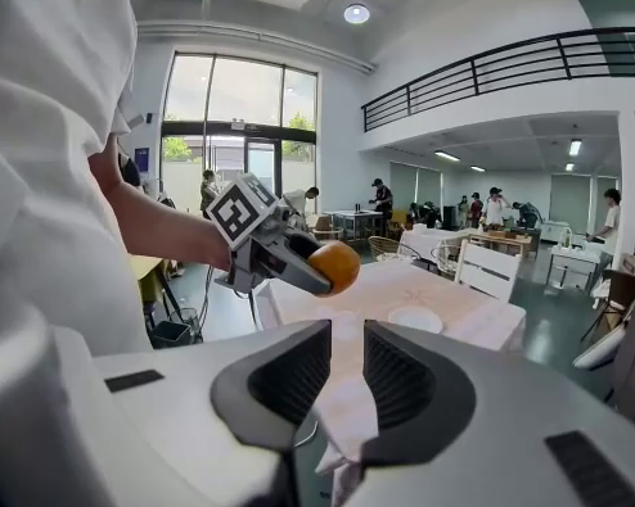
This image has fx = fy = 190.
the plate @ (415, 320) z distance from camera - 51.5 cm
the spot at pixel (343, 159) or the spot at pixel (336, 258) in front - the spot at pixel (336, 258)
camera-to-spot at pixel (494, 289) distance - 74.8 cm
